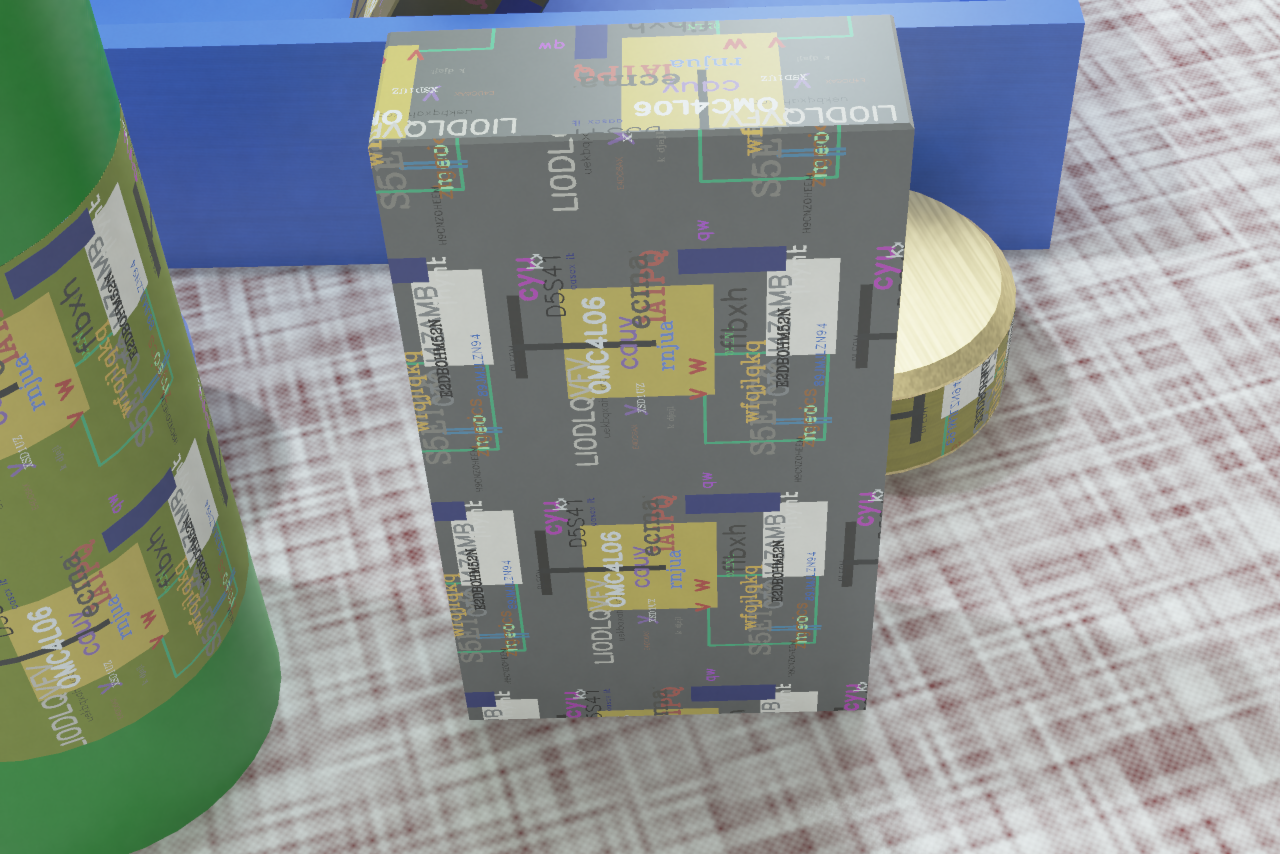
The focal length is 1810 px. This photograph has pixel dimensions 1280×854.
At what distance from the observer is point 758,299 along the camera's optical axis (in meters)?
0.32

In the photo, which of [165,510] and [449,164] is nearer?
[449,164]

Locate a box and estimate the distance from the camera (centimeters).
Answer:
(651, 351), 32.9 centimeters

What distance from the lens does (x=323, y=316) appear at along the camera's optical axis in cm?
51.0

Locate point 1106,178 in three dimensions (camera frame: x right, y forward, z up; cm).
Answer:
(13.9, 54.0, 7.4)

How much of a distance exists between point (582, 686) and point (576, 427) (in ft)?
0.27

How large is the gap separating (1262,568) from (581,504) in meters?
0.18

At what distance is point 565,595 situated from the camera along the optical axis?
37.8 centimetres

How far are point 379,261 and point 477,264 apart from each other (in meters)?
0.22

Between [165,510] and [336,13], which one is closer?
[165,510]

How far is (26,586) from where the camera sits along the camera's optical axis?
32.7 centimetres

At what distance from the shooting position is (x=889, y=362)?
33.1 cm

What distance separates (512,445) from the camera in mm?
346

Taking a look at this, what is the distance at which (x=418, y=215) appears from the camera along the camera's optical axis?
1.006 ft

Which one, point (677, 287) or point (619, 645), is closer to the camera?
point (677, 287)

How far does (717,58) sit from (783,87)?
0.046 feet

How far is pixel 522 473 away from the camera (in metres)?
0.35

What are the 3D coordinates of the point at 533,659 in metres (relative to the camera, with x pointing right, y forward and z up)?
(-0.023, 0.393, -0.050)
